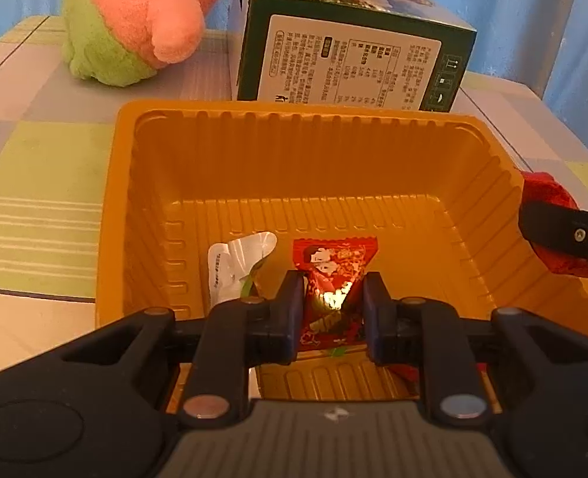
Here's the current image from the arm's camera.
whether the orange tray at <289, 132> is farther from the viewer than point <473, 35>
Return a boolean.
False
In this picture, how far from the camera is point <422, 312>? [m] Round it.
0.10 m.
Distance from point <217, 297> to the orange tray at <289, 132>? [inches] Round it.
5 in.
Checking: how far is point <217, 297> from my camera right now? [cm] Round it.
24 cm.
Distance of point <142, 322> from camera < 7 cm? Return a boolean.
False
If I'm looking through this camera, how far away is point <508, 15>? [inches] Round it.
23 in.
